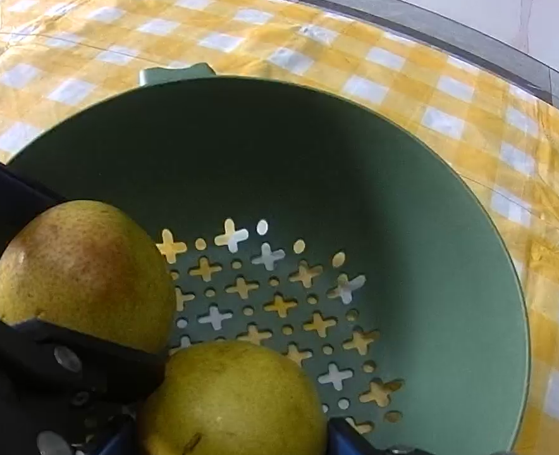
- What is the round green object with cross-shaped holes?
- It is a colander.
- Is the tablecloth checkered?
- Yes, it is.
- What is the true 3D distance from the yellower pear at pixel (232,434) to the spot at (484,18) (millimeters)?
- 1586 millimetres.
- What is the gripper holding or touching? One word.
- Pear
